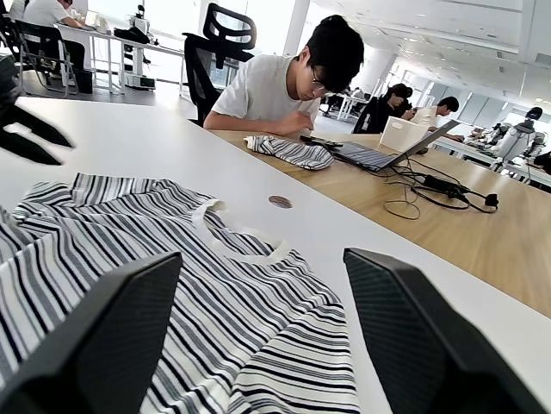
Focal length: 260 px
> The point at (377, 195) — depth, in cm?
62.3 cm
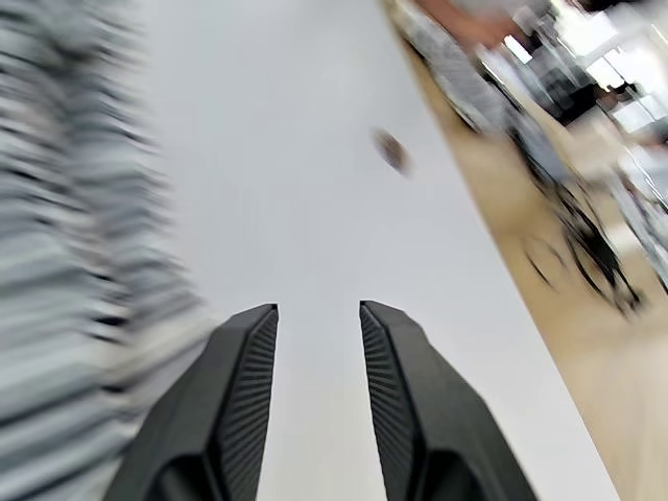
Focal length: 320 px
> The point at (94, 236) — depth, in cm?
12.8 cm
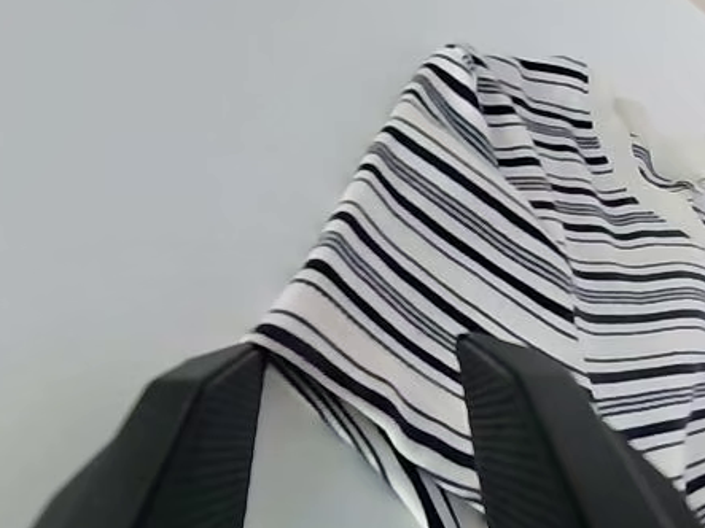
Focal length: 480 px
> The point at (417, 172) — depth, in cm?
16.5 cm
